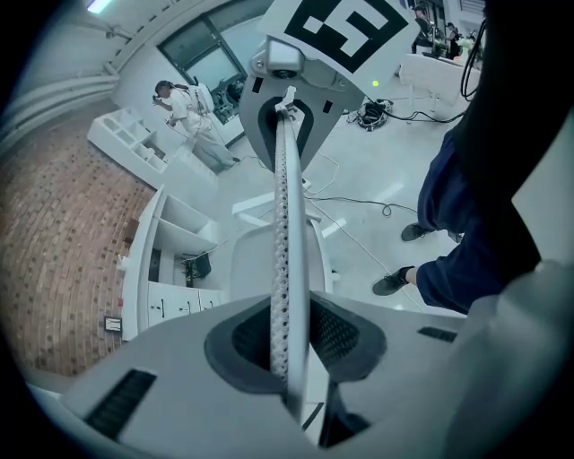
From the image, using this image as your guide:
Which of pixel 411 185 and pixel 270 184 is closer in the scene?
pixel 411 185

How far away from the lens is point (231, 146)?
7.656ft

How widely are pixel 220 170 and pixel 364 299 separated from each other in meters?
2.55

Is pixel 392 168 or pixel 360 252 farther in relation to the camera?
pixel 392 168

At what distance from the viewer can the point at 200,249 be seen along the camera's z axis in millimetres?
1298

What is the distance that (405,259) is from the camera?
665mm

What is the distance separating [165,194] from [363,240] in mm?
1631

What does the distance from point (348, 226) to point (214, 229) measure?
1377 mm

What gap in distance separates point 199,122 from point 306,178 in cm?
156.4

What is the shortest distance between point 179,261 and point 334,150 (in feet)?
6.62

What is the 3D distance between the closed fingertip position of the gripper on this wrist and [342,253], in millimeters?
817

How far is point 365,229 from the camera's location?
2.758ft

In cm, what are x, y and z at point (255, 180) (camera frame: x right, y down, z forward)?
(-39.9, -55.6, 152.5)

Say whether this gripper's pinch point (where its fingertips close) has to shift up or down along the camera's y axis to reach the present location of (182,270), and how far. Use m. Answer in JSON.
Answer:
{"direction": "down", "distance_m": 0.422}

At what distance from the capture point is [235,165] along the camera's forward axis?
1910 mm

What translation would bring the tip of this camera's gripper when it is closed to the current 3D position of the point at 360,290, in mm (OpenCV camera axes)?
(420, 319, 598)

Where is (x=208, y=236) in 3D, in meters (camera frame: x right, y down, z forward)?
(-0.879, 0.094, 1.353)

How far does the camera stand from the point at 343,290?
2.453 ft

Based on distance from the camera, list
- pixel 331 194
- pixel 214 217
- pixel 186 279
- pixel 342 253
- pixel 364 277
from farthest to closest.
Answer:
pixel 214 217, pixel 186 279, pixel 331 194, pixel 342 253, pixel 364 277

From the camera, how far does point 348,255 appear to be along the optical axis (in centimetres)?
82.3

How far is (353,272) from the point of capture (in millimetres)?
765

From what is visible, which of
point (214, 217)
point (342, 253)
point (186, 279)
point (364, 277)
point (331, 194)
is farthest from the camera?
point (214, 217)

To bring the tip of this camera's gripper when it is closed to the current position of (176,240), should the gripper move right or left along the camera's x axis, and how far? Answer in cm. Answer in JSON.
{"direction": "left", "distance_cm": 107.7}

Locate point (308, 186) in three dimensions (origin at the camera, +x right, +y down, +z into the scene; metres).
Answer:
(0.164, -0.351, 1.130)

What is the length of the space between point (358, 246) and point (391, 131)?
1.33 meters

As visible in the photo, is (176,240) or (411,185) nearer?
(411,185)

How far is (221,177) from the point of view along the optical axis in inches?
76.31
